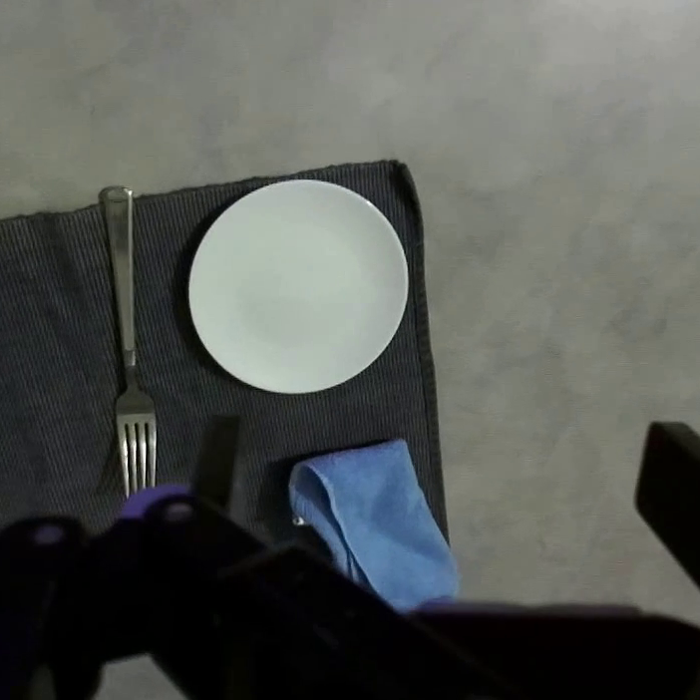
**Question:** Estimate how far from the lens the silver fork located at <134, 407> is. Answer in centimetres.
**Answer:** 47.5 centimetres.

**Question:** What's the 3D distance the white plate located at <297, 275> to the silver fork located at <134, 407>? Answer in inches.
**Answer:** 5.4 inches.

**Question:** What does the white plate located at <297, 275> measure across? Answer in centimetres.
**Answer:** 13.9 centimetres.

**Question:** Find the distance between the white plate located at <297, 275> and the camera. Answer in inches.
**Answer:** 18.1 inches.

